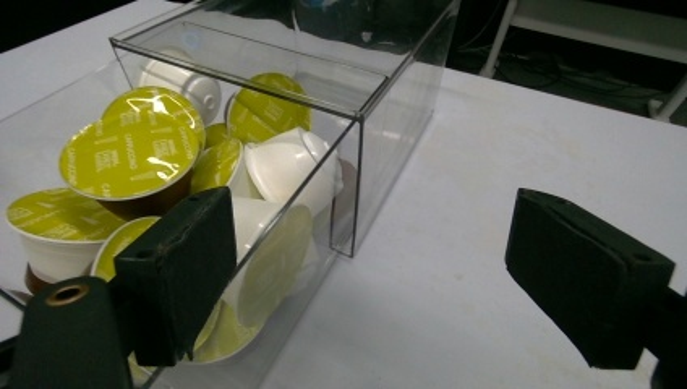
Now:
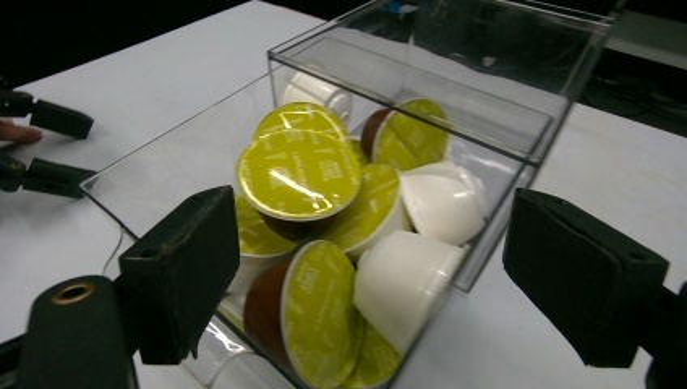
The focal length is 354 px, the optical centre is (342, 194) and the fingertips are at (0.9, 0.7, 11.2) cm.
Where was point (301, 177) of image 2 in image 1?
[131, 158]
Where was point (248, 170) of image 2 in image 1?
[73, 157]
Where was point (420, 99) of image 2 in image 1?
[270, 73]
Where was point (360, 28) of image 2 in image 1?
[226, 11]
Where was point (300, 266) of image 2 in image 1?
[118, 242]
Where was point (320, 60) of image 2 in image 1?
[176, 46]
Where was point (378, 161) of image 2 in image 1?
[231, 137]
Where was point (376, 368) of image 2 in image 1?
[235, 337]
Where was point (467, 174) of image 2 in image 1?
[312, 138]
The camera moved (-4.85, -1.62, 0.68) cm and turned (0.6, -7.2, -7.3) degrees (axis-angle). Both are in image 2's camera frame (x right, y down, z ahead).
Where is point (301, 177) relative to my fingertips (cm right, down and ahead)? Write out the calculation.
Same point in image 1: (131, 158)
Lens distortion: small
Corrected for the turn = (131, 158) rotated by (-0.6, 7.2, 7.3) degrees = (193, 142)
Shift in x = 193 - 301 = -108 px
Pixels from centre = 193 - 342 = -149 px
Depth = (focal length × move right - pixels from centre × move ahead) / shift = (354 × (-4.85) - (-149) × 0.68) / (-108) = (-1716.9 - (-101.32)) / (-108) = -1615.58 / (-108) = 15.0 cm
Right of the camera = (x - centre x) × depth / focal length = (301 - 342) × 15.0 / 354 = -1.7 cm
Down from the camera = (y - centre y) × depth / focal length = (177 - 194) × 15.0 / 354 = -0.7 cm
Offset = (right, down, depth) - fingertips = (-1.7, -0.7, 15.0) - (0.9, 0.7, 11.2) = (-2.6, -1.4, 3.8) cm
If I closed now, would that point be between the fingertips? no
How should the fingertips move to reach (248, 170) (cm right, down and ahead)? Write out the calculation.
Same point in image 1: (73, 157)
Lens distortion: small
Corrected for the turn = (73, 157) rotated by (-0.6, 7.2, 7.3) degrees = (143, 135)
Shift in x = 143 - 248 = -105 px
Pixels from centre = 143 - 342 = -199 px
Depth = (focal length × move right - pixels from centre × move ahead) / shift = (354 × (-4.85) - (-199) × 0.68) / (-105) = (-1716.9 - (-135.32)) / (-105) = -1581.58 / (-105) = 15.1 cm
Right of the camera = (x - centre x) × depth / focal length = (248 - 342) × 15.1 / 354 = -4.0 cm
Down from the camera = (y - centre y) × depth / focal length = (170 - 194) × 15.1 / 354 = -1.0 cm
Offset = (right, down, depth) - fingertips = (-4.0, -1.0, 15.1) - (0.9, 0.7, 11.2) = (-4.9, -1.7, 3.9) cm
If I closed now, would that point be between the fingertips? no
